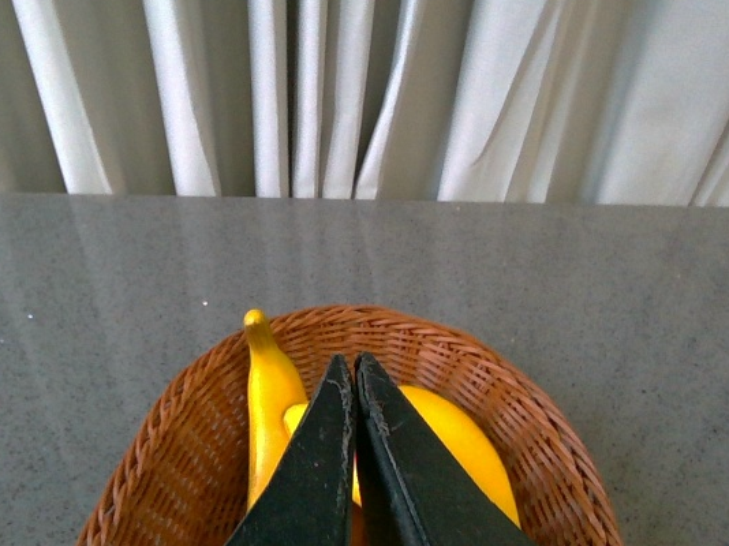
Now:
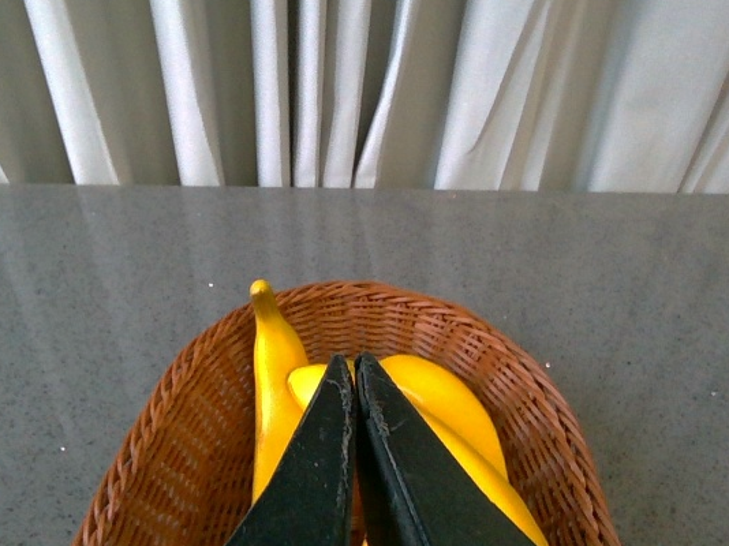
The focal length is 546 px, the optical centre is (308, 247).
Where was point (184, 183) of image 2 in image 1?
[180, 193]
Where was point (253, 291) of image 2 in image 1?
[247, 322]
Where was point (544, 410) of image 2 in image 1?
[558, 451]
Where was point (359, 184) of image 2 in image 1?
[360, 195]
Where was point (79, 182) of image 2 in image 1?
[71, 191]
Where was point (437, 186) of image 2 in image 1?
[441, 198]
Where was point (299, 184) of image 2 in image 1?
[298, 195]
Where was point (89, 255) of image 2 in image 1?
[79, 270]
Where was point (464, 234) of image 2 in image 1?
[469, 249]
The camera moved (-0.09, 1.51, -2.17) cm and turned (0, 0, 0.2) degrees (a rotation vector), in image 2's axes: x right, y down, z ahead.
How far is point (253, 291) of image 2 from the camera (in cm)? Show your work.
In image 1: (247, 322)
Lens distortion: small
Without the rotation = (247, 322) rotated by (0, 0, -0.2) degrees = (247, 322)
Disparity in y = 322 - 291 = 31 px
Pixels from centre = 322 - 247 = 75 px
Depth = (focal length * move down - pixels from centre * move ahead) / disparity = (546 * 1.51 - 75 * (-2.17)) / 31 = (824.46 - (-162.75)) / 31 = 987.21 / 31 = 31.8 cm
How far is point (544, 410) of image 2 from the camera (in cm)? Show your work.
In image 1: (558, 451)
Lens distortion: small
Without the rotation = (558, 451) rotated by (0, 0, -0.2) degrees = (559, 450)
Disparity in y = 450 - 410 = 40 px
Pixels from centre = 450 - 247 = 203 px
Depth = (focal length * move down - pixels from centre * move ahead) / disparity = (546 * 1.51 - 203 * (-2.17)) / 40 = (824.46 - (-440.51)) / 40 = 1264.97 / 40 = 31.6 cm
